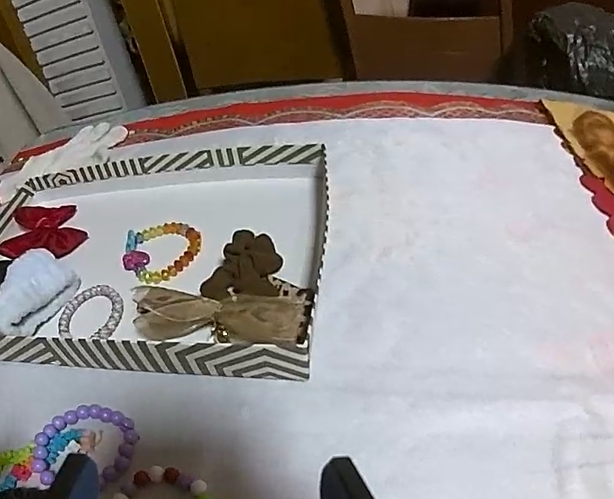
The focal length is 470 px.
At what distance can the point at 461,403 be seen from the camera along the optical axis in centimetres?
26.0

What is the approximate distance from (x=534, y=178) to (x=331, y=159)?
21.0 centimetres

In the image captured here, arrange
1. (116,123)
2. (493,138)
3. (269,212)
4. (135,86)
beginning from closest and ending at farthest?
(269,212)
(493,138)
(116,123)
(135,86)

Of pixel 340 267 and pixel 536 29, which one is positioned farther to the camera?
pixel 536 29

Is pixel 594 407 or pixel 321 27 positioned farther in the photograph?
pixel 321 27

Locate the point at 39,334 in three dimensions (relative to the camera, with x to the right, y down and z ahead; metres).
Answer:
(-0.210, 0.062, 0.321)

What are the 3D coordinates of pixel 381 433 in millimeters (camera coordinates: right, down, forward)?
(45, 102, 250)

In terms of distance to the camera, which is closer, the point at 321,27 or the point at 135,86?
the point at 321,27

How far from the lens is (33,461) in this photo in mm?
226

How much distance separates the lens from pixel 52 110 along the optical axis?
0.977 m

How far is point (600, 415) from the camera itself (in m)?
0.244

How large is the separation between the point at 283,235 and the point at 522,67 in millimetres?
790

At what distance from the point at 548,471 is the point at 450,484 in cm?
6.3

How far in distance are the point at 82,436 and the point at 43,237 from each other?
22.8 cm

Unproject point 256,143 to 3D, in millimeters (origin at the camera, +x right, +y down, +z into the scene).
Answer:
(-53, -119, 514)

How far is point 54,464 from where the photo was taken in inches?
9.30

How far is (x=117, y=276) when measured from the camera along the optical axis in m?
0.365

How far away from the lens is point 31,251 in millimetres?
337

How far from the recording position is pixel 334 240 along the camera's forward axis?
37.7 centimetres

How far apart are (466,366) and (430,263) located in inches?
3.68

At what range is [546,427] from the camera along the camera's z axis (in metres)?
0.243

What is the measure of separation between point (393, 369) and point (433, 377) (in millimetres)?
26

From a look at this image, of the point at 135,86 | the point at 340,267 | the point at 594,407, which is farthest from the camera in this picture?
the point at 135,86
